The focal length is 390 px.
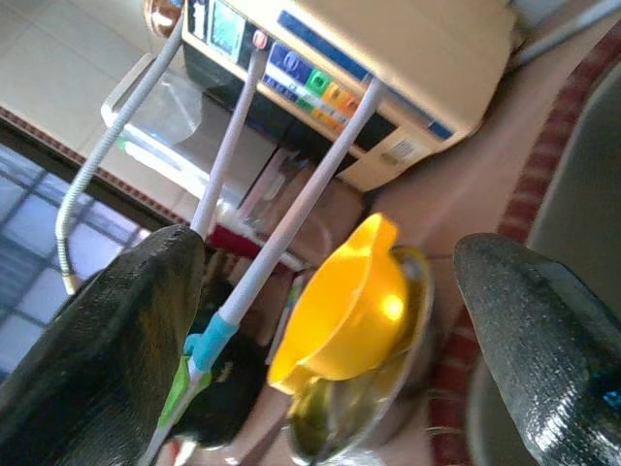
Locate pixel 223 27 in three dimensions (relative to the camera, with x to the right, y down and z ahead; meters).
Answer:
(-0.075, -0.186, 0.356)

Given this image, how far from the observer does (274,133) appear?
0.509 meters

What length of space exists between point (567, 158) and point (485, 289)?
0.735 feet

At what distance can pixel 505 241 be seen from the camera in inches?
3.43

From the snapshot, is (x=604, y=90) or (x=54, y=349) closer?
(x=54, y=349)

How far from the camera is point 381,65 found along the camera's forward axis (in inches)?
11.97

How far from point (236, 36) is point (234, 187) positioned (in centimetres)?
20.7

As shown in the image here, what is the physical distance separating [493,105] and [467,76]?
57 millimetres

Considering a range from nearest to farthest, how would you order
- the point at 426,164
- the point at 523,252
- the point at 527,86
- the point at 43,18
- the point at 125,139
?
the point at 523,252 → the point at 527,86 → the point at 426,164 → the point at 125,139 → the point at 43,18

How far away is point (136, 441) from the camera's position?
6.5cm

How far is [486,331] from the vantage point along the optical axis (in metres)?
0.085

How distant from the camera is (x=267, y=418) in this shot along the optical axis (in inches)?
17.29

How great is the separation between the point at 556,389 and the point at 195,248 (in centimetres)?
7.8

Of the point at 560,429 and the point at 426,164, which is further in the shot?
the point at 426,164

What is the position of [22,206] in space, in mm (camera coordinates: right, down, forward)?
(-676, -54, 929)

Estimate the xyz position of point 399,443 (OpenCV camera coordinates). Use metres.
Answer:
(0.054, 0.122, 0.218)

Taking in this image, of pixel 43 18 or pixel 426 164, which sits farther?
pixel 43 18

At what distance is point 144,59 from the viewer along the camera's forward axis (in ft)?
1.604

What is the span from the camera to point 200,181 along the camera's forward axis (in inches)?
21.04

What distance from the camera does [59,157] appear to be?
0.900 metres

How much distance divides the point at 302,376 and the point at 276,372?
1.10 inches

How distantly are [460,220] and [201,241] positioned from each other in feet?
0.829

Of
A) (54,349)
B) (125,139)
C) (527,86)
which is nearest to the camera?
(54,349)
